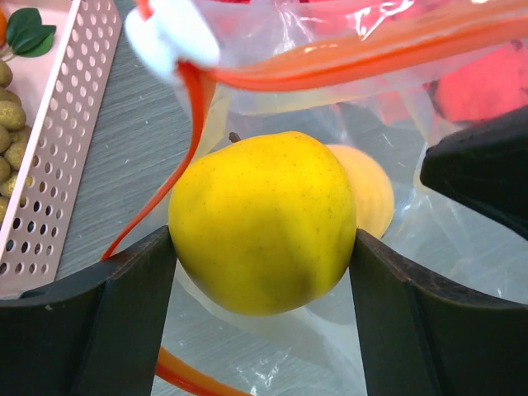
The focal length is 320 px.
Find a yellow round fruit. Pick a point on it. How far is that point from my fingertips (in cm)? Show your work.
Where the fingertips would meet: at (259, 236), depth ≈ 14.9 cm
Yellow round fruit: at (262, 221), depth ≈ 11.0 cm
Ahead = object depth - fingertip depth = 11.0 - 14.9 = -3.9 cm
Right of the fingertips ≈ 0.2 cm
Down from the fingertips ≈ -0.9 cm
Straight-line distance = √(ahead² + right² + down²) = √((-3.9)² + 0.2² + (-0.9)²) = 4.0 cm
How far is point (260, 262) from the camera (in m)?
0.113
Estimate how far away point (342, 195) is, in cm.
11.9
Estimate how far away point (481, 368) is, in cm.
6.0
